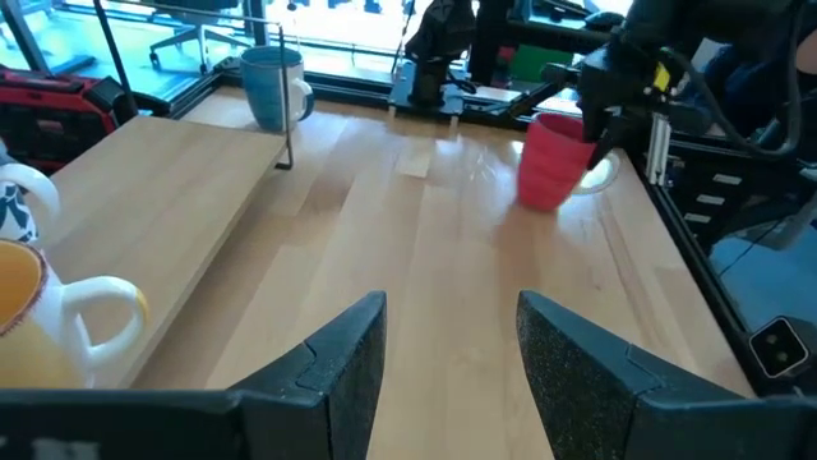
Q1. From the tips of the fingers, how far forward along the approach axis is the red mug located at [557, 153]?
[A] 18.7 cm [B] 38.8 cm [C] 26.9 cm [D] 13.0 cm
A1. B

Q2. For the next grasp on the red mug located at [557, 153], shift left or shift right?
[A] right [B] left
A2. A

